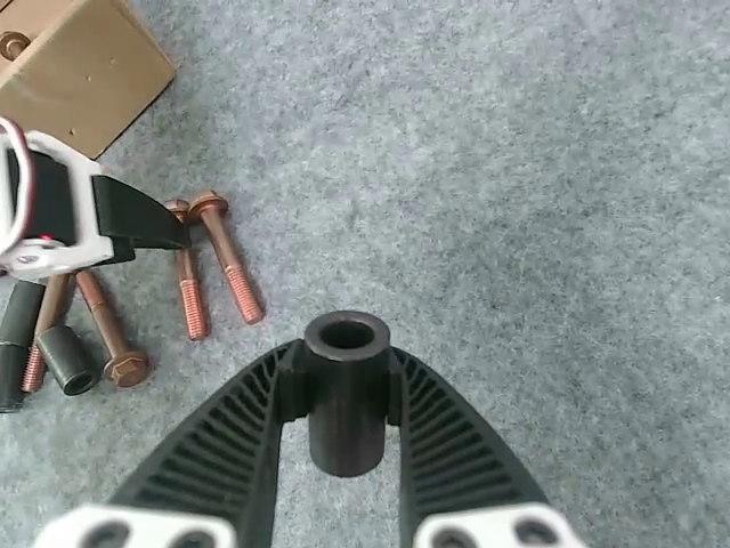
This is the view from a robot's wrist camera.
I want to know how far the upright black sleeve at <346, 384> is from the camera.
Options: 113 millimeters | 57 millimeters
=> 113 millimeters
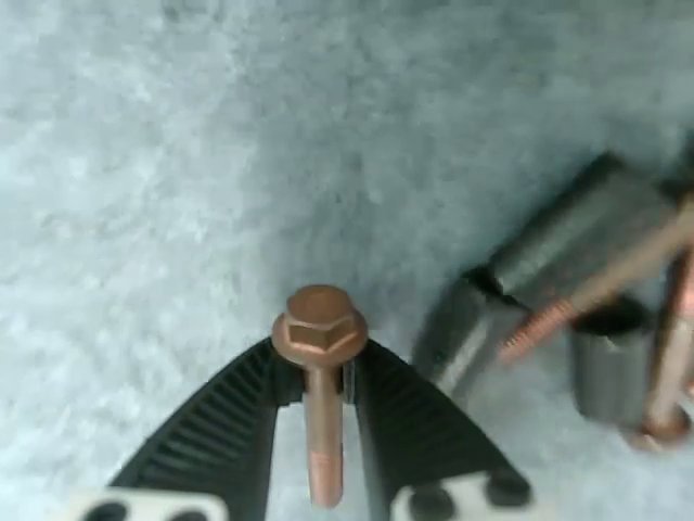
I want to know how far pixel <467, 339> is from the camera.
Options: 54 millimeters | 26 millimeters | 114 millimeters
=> 114 millimeters
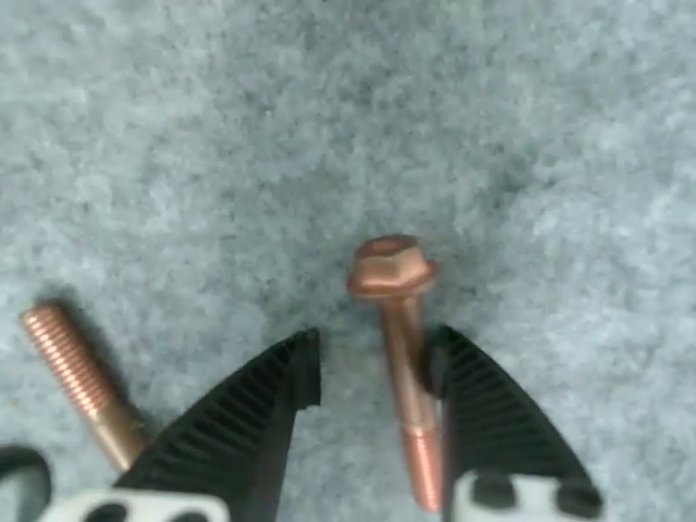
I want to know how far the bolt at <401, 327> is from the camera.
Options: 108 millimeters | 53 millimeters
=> 108 millimeters
